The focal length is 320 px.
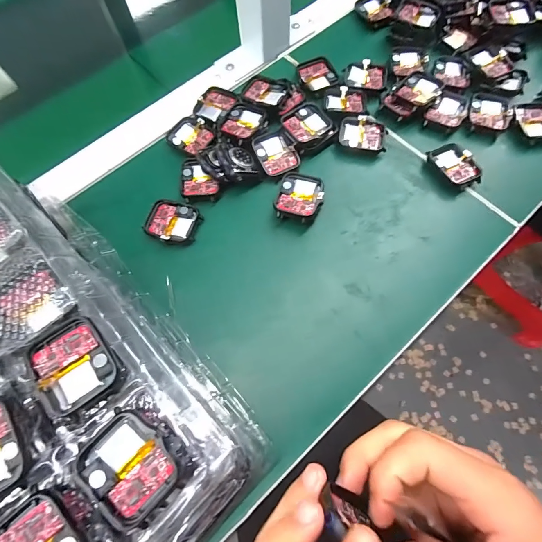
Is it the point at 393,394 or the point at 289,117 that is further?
the point at 393,394

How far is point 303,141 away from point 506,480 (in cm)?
27.4

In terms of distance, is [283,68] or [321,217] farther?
[283,68]

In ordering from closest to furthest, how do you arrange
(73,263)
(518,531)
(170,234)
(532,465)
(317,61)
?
(518,531), (73,263), (170,234), (317,61), (532,465)

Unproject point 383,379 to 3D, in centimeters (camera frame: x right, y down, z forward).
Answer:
(31.3, 30.2, 90.1)

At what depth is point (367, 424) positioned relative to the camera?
334mm

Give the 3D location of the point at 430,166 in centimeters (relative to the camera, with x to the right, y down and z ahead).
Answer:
(14.8, -9.7, 30.1)

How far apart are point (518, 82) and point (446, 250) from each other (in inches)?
7.96

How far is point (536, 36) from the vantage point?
1.136ft

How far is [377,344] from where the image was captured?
0.828 ft

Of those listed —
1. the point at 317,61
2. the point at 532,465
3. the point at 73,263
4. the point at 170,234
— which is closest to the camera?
the point at 73,263

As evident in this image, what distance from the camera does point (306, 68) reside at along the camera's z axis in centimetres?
34.4

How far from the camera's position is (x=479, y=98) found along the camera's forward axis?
0.327 m

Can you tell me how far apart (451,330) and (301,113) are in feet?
2.879

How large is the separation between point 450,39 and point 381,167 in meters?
0.181

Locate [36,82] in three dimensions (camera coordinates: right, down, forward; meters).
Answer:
(-1.142, -0.917, 1.583)

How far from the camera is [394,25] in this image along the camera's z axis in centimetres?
35.5

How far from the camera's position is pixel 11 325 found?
181 millimetres

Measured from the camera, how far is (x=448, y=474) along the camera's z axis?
0.493 feet

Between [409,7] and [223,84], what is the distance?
21.3 centimetres

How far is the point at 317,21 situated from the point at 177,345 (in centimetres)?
39.2

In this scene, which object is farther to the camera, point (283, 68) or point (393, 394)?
point (393, 394)

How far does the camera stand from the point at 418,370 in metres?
0.914
